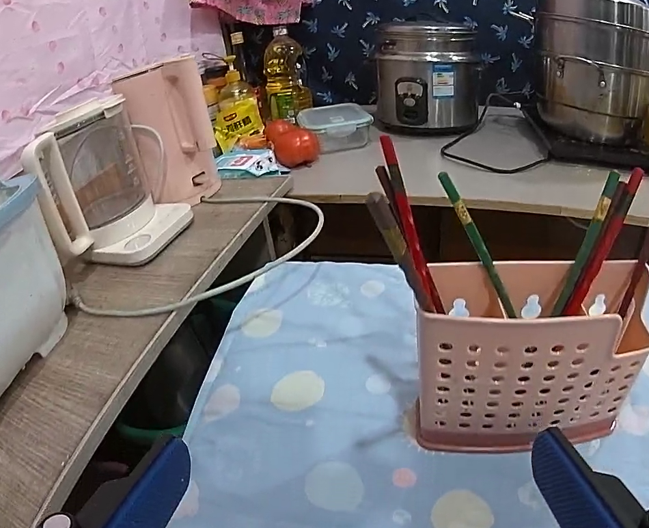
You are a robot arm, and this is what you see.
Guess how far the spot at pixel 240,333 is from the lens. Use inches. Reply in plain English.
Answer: I'd estimate 18.8 in.
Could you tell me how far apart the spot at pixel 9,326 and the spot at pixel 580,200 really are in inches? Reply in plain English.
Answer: Just about 31.1 in.
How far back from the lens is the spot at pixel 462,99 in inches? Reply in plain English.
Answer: About 33.3 in from the camera.
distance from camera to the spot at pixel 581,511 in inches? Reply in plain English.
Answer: Depth: 2.7 in.
